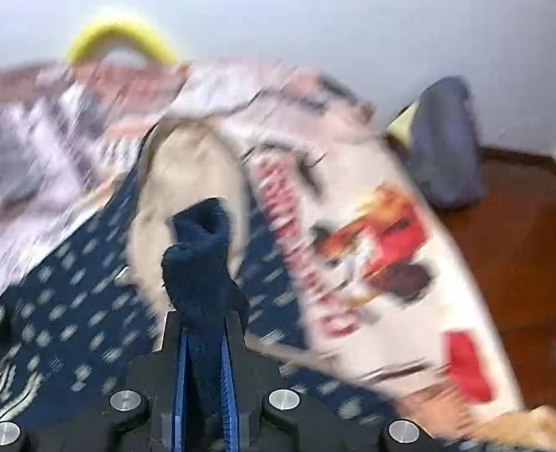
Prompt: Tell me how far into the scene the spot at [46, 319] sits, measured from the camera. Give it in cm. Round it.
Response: 27

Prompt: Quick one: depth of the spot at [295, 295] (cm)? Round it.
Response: 31

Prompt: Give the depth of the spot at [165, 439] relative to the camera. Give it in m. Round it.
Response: 0.07

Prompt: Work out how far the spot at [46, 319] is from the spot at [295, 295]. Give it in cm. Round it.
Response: 21

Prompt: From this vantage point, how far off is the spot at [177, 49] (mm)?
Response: 1199

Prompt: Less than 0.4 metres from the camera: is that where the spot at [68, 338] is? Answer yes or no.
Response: Yes

